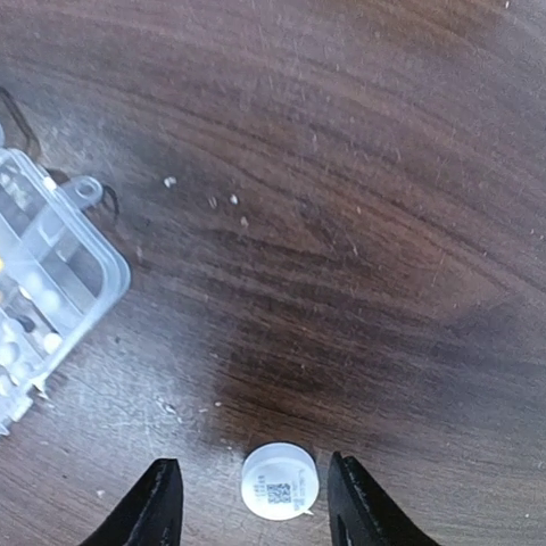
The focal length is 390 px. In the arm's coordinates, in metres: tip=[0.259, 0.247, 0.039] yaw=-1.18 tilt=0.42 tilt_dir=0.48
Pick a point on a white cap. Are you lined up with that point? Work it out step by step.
White cap: at (279, 471)
Going straight down, the gripper lands at: (257, 433)
Error right in the picture: about 0.007 m
Error up in the picture: about -0.009 m
Picture right, in the arm's axes = (cos(yaw), sin(yaw)) = (cos(-1.18), sin(-1.18)) = (0.381, -0.925)
Picture up, in the arm's axes = (-sin(yaw), cos(yaw)) = (0.925, 0.381)
Move = error right * picture right + error up * picture up = 0.007 * (0.381, -0.925) + (-0.009) * (0.925, 0.381) = (-0.006, -0.010) m
New position = tip + move = (0.259, 0.247) + (-0.006, -0.010) = (0.253, 0.237) m
Distance to move = sqrt((-0.006)^2 + (-0.010)^2) = 0.012 m
Lined up (within 0.02 m)? 0.012 < 0.02, so yes
